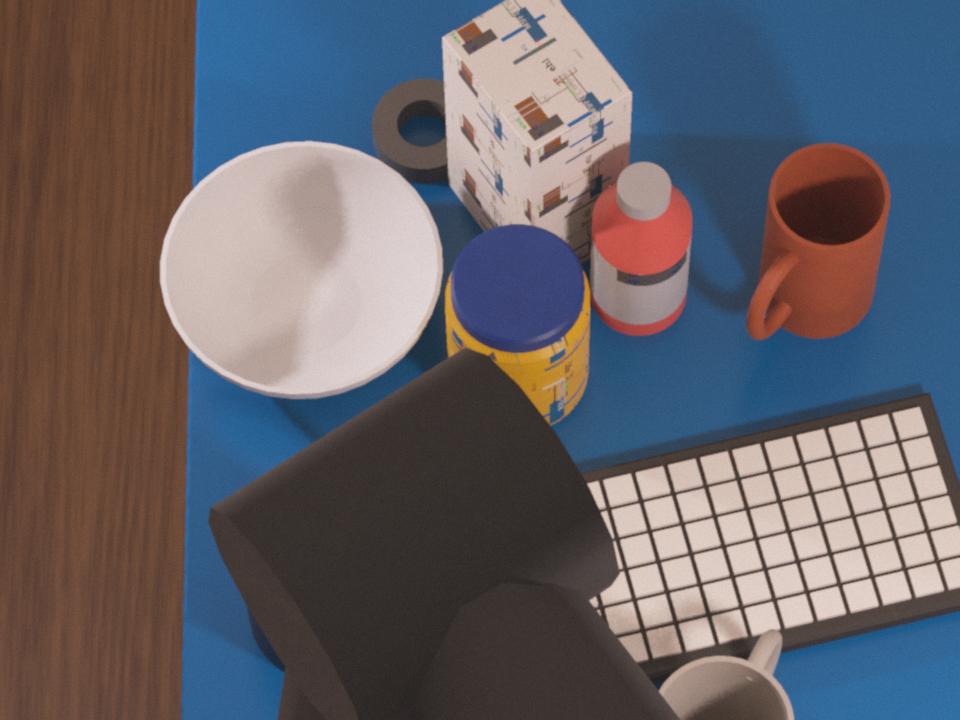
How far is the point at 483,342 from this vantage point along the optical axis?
2.064 m

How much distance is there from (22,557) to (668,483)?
108.0 centimetres

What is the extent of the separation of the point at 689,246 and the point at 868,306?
0.126 m

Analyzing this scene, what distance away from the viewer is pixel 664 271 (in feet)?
6.942

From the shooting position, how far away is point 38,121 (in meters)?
3.265

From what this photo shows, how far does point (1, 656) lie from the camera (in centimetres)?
305.3

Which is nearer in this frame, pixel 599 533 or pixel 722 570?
pixel 599 533

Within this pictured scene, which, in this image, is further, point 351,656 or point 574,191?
point 574,191

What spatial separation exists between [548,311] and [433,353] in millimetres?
140

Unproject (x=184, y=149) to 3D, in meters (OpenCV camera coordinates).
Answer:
(-0.257, -0.183, 3.251)

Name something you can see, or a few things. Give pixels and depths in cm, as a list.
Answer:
- jar [524, 312]: 206.0 cm

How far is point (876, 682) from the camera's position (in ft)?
6.861

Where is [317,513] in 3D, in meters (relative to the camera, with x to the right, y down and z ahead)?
(-0.055, 0.052, 1.258)

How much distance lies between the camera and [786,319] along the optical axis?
2.173 meters

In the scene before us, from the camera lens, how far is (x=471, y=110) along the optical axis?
2.099 meters

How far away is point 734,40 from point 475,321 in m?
0.314

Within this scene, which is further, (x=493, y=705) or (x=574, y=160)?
(x=574, y=160)

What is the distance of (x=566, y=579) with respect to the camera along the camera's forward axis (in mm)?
1281
